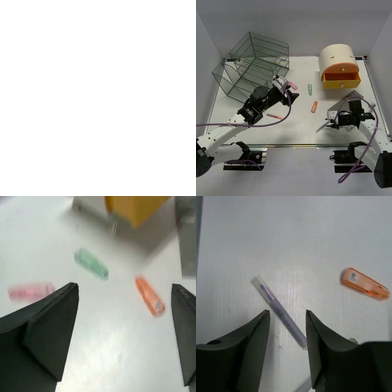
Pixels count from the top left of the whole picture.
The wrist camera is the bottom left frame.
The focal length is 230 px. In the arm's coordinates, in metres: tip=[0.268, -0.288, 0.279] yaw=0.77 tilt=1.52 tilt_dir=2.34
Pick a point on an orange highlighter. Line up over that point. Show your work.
Orange highlighter: at (149, 294)
Going straight down, the gripper lands at: (120, 373)
Offset right in the picture ≈ 0.051 m
Offset up in the picture ≈ 0.137 m
Picture right, in the arm's axes = (cos(yaw), sin(yaw)) = (cos(0.77), sin(0.77)) = (0.718, 0.696)
Picture up, in the arm's axes = (-sin(yaw), cos(yaw)) = (-0.696, 0.718)
Move = offset right × picture right + offset up × picture up = 0.051 × (0.718, 0.696) + 0.137 × (-0.696, 0.718) = (-0.059, 0.134) m
New position = tip + move = (0.268, -0.288) + (-0.059, 0.134) = (0.209, -0.154) m
Distance to move = √((-0.059)² + 0.134²) = 0.146 m
Already lined up (within 0.02 m)? 0.146 ≥ 0.02, so no
